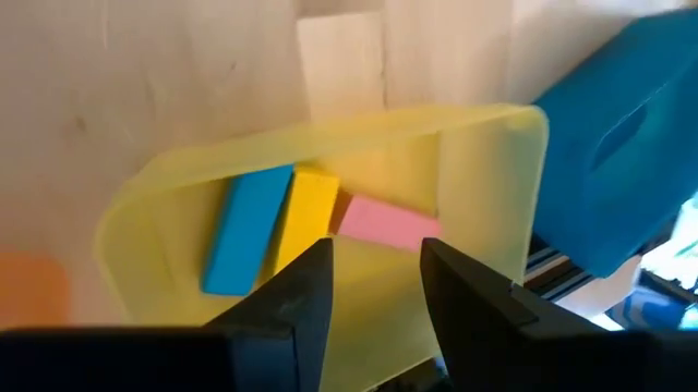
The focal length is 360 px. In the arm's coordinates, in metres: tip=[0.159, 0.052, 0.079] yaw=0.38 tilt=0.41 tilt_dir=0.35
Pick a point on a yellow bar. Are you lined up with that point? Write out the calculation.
Yellow bar: at (303, 228)
Spot straight below the gripper: (307, 182)
Offset right in the picture: about -0.003 m
Offset up in the picture: about -0.025 m
Picture right, in the arm's axes = (cos(yaw), sin(yaw)) = (cos(0.38), sin(0.38)) = (0.929, 0.371)
Picture up, in the arm's axes = (-sin(yaw), cos(yaw)) = (-0.371, 0.929)
Move = offset right * picture right + offset up * picture up = -0.003 * (0.929, 0.371) + (-0.025) * (-0.371, 0.929) = (0.006, -0.024) m
Target = tip + move = (0.159, 0.052) + (0.006, -0.024) = (0.165, 0.028) m
Length of the move = sqrt(0.006^2 + (-0.024)^2) = 0.025 m
Lined up (within 0.02 m)? 0.025 >= 0.02, so no
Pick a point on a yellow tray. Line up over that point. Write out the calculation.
Yellow tray: at (447, 159)
Spot straight below the gripper: (307, 182)
Offset right in the picture: about 0.103 m
Offset up in the picture: about -0.006 m, after correcting for the viewing angle (in raw pixels, the point is above the landing spot)
Picture right, in the arm's axes = (cos(yaw), sin(yaw)) = (cos(0.38), sin(0.38)) = (0.929, 0.371)
Picture up, in the arm's axes = (-sin(yaw), cos(yaw)) = (-0.371, 0.929)
Move = offset right * picture right + offset up * picture up = 0.103 * (0.929, 0.371) + (-0.006) * (-0.371, 0.929) = (0.098, 0.033) m
Target = tip + move = (0.159, 0.052) + (0.098, 0.033) = (0.257, 0.085) m
Length of the move = sqrt(0.098^2 + 0.033^2) = 0.103 m
Already lined up (within 0.02 m)? 0.103 >= 0.02, so no
